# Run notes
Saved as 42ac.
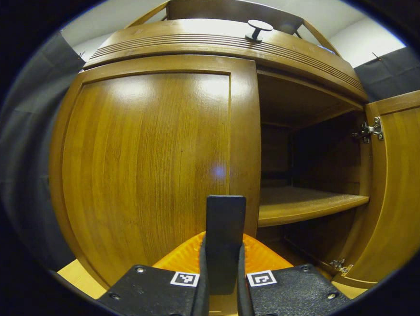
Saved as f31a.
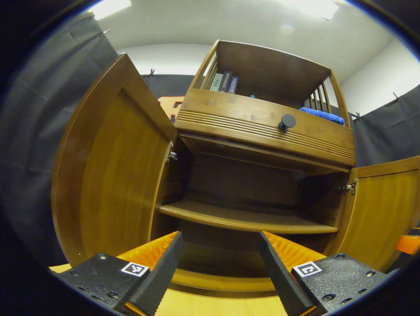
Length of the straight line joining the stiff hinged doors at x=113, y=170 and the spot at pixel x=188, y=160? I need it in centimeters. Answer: 42.6
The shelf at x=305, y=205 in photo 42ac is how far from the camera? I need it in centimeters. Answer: 21.2
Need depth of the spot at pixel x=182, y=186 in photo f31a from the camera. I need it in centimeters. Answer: 59.1
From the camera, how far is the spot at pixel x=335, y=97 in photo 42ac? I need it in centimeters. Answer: 18.2
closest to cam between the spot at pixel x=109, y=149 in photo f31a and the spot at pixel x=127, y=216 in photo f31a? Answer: spot at pixel x=109, y=149 in photo f31a
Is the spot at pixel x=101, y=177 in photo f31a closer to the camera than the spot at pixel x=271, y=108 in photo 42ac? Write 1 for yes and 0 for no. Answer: 1
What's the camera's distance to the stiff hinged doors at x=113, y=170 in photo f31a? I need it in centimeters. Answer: 18.1
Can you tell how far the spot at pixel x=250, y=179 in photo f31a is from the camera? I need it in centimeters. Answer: 67.7
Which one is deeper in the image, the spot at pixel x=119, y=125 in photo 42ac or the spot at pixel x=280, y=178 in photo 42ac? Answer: spot at pixel x=280, y=178 in photo 42ac
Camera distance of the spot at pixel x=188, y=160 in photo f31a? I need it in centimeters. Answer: 60.5
